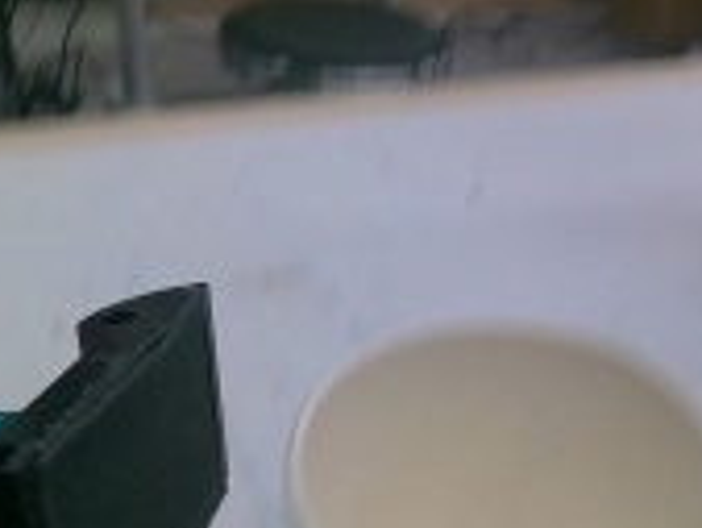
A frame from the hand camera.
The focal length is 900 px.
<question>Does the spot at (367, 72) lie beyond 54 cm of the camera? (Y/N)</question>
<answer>Y.</answer>
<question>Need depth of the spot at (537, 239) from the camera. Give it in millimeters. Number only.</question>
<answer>362</answer>
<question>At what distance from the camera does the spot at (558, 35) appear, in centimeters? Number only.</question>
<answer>274.7</answer>
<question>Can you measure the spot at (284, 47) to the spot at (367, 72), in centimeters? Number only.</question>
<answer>11.1</answer>
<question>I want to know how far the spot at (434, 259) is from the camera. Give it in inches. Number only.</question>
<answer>13.6</answer>
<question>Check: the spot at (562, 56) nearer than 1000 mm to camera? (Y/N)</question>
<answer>N.</answer>
